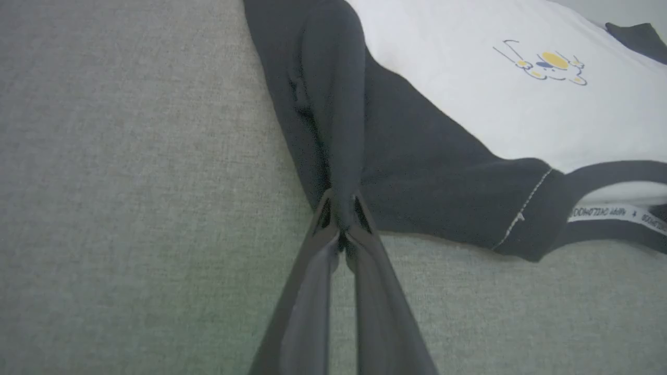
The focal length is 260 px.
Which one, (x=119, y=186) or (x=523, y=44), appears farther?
(x=523, y=44)

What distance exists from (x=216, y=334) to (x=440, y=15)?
31.3cm

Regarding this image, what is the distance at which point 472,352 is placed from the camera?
0.429 ft

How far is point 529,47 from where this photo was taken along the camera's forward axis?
258 millimetres

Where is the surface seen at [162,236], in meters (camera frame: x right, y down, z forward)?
(-0.084, 0.029, 0.125)

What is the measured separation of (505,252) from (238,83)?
0.20 meters

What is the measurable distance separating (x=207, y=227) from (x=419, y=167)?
122 mm

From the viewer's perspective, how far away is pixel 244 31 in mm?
195

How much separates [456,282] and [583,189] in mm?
95

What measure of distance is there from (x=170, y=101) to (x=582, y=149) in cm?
30.8

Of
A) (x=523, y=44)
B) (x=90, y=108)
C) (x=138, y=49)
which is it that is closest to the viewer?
(x=90, y=108)

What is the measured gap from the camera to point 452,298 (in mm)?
138

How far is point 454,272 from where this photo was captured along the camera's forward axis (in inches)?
5.66

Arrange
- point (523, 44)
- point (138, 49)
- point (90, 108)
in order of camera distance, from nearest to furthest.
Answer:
point (90, 108)
point (138, 49)
point (523, 44)

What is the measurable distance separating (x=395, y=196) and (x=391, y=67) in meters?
0.11

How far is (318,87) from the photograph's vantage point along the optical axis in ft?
0.51

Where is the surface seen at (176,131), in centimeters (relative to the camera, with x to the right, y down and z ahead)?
(-9.1, -2.8, 15.0)

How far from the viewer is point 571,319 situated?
14.7 cm

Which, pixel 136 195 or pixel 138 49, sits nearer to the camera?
pixel 136 195

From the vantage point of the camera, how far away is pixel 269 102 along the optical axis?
6.56 inches

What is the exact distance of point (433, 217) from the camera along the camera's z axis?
14.5 centimetres

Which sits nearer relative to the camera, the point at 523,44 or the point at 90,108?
the point at 90,108

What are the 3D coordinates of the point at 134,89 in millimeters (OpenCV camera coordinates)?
(-125, -56, 158)
